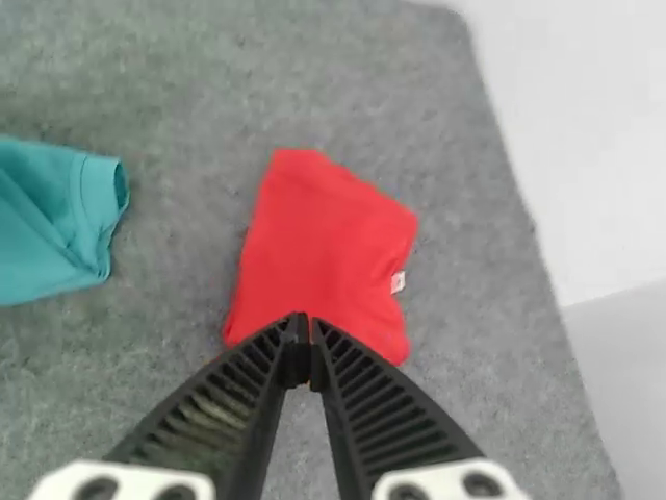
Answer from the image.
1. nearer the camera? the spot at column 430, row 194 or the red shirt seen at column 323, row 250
Pretty sure it's the red shirt seen at column 323, row 250.
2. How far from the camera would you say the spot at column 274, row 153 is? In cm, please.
About 37.9 cm from the camera.
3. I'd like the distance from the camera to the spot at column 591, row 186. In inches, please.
The spot at column 591, row 186 sits about 19.4 in away.
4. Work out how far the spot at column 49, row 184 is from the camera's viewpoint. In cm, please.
Roughly 30.2 cm.
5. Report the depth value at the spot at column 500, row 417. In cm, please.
Its depth is about 42.2 cm.
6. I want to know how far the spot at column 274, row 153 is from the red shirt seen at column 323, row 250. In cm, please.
About 9.1 cm apart.
